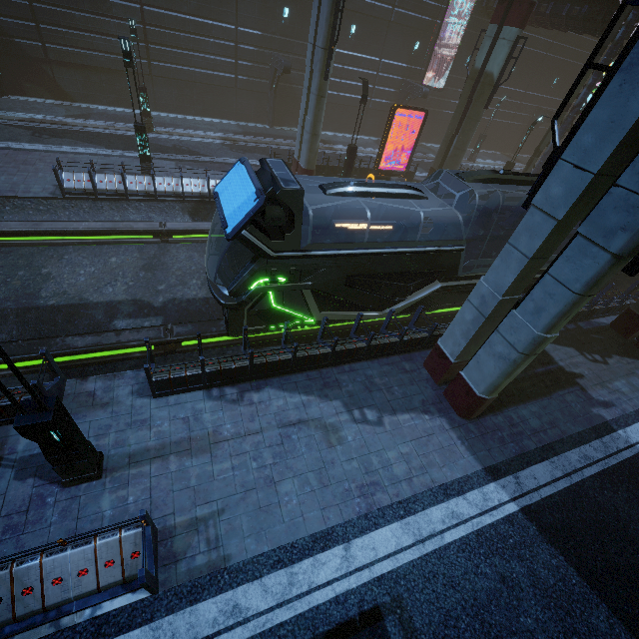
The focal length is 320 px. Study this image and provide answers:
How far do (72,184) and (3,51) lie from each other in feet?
49.5

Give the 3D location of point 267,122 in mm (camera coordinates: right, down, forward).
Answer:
(-4471, -16818, 27250)

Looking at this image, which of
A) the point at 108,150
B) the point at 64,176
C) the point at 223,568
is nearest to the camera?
the point at 223,568

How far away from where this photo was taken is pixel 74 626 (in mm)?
5129

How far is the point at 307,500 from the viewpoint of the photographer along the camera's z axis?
708cm

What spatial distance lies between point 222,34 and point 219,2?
1.62 metres

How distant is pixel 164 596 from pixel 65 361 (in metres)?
7.01

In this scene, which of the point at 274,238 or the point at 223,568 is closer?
the point at 223,568

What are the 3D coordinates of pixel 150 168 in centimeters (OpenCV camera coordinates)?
(-852, -762, 1609)

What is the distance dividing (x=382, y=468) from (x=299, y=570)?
2872 millimetres

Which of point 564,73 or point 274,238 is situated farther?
point 564,73

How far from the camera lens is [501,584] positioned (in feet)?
21.8

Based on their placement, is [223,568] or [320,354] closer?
[223,568]

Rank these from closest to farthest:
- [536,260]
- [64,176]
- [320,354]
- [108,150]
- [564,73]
[536,260], [320,354], [64,176], [108,150], [564,73]

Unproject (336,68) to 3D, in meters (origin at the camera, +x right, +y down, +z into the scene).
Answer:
(1.45, -20.79, 26.45)

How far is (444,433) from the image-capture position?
8.96 metres

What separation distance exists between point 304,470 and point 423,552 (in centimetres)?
302

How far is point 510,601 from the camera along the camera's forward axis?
254 inches

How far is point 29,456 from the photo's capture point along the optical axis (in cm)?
669

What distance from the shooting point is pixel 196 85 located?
24.3 meters

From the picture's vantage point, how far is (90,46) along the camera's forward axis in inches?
824

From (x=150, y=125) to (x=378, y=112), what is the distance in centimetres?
2033

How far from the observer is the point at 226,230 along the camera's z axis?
7516 millimetres
